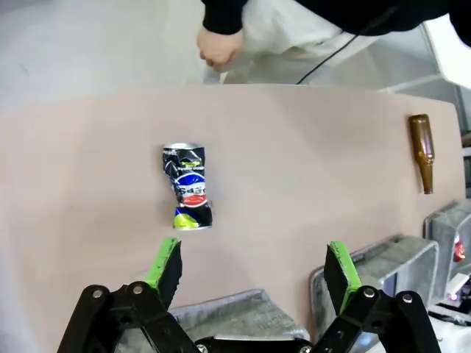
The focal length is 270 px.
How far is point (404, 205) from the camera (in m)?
0.540
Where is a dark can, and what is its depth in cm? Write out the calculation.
Pixel: (184, 158)
Edge pixels: (181, 143), (191, 229)
Apparent size = sqrt((191 - 181)^2 + (229 - 143)^2) = 87 px
True size ≈ 10.3 cm
Depth = focal length * true size / apparent size = 270 * 10.3 / 87 = 32.0 cm
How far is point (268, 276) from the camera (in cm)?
40.6
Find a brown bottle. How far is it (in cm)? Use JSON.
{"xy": [419, 123], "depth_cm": 51.3}
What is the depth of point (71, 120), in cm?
31.0
